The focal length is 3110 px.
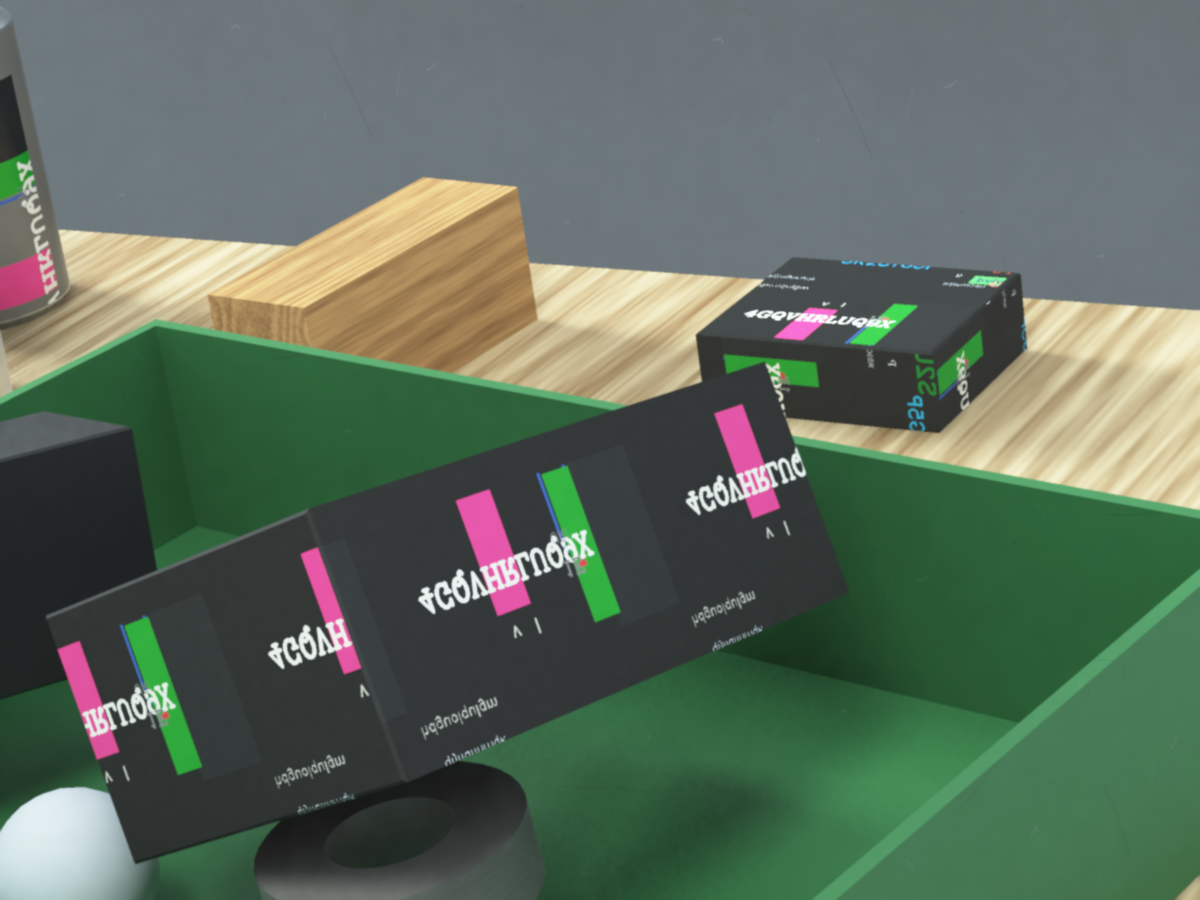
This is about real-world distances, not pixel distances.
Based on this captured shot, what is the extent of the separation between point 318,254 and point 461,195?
0.222 ft

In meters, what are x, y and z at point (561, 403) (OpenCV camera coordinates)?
(-0.011, -0.013, 0.900)

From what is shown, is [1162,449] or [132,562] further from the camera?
[1162,449]

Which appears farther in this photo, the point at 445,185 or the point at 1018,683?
the point at 445,185

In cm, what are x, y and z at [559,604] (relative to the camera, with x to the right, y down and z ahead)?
(-0.9, 3.6, 71.7)

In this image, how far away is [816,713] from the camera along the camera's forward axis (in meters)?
0.857

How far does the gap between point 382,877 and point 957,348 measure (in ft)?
1.256

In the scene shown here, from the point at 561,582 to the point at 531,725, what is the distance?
0.122 feet

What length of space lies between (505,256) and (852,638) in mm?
333

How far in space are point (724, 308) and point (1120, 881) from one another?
46.3 centimetres

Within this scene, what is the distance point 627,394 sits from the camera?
1.096 m

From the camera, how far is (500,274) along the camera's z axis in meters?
1.154

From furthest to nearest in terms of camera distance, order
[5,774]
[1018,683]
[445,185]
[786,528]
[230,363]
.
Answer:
[445,185] > [230,363] > [5,774] > [1018,683] > [786,528]

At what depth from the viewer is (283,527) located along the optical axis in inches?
26.67

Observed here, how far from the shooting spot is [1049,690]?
82.6 cm

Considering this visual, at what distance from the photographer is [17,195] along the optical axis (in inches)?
48.50

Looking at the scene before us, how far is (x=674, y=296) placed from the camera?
3.868 feet

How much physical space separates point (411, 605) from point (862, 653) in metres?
0.213

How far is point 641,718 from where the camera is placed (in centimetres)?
86.8

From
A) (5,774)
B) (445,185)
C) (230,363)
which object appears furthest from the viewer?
(445,185)

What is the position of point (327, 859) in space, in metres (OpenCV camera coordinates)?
(-0.064, 0.096, 0.730)

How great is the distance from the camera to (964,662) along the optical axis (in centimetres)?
84.1
